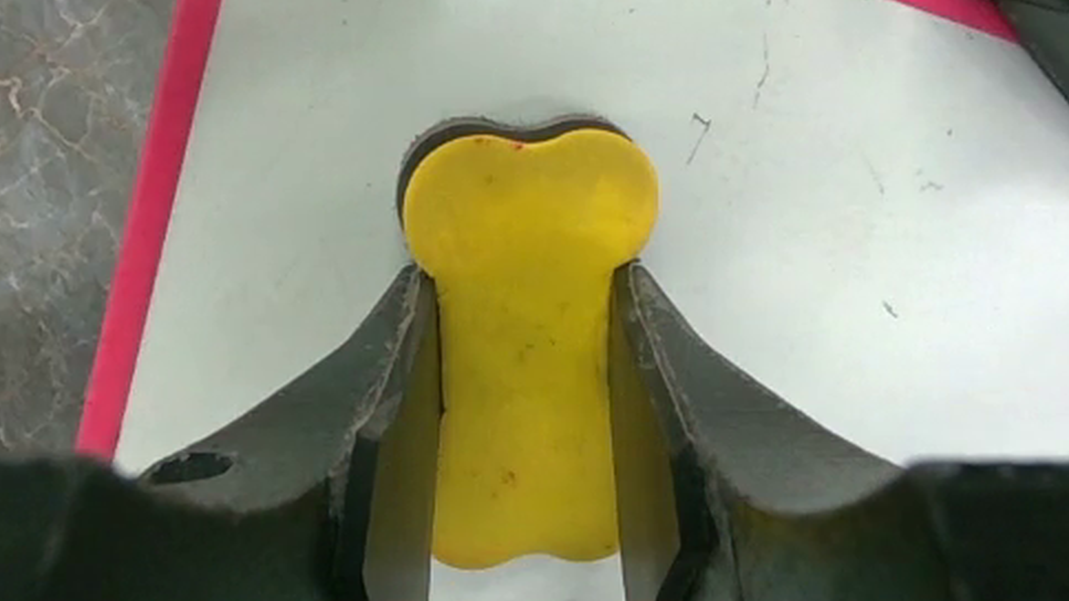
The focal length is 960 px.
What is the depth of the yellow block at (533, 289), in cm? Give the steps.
True size: about 6.1 cm
Edges: (527, 142), (546, 553)
Size in the image = sqrt((546 - 527)^2 + (553 - 142)^2) = 411 px
Depth = focal length * true size / size in the image = 960 * 6.1 / 411 = 14.2 cm
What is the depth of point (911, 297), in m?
0.185
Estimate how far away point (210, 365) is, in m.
0.146
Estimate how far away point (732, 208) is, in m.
0.172
